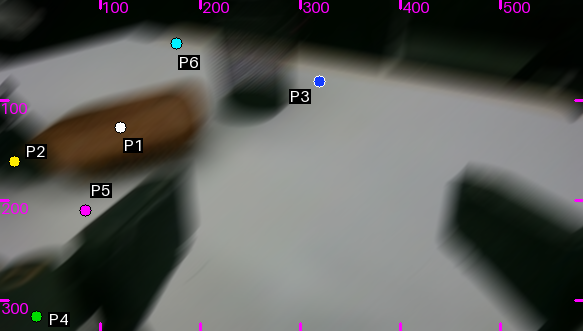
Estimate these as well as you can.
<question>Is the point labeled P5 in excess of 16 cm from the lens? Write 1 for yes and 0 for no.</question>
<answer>1</answer>
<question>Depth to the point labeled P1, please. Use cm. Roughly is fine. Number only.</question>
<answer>25</answer>
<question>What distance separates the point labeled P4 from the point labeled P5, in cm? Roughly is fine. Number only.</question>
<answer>22</answer>
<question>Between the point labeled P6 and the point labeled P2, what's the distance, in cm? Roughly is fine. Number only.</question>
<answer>40</answer>
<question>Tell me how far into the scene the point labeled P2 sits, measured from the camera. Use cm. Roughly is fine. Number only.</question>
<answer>24</answer>
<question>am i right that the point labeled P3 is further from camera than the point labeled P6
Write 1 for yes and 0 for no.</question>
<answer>0</answer>
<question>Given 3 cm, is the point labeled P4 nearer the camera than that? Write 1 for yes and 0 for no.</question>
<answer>0</answer>
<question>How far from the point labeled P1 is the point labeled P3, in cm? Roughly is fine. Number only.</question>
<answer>27</answer>
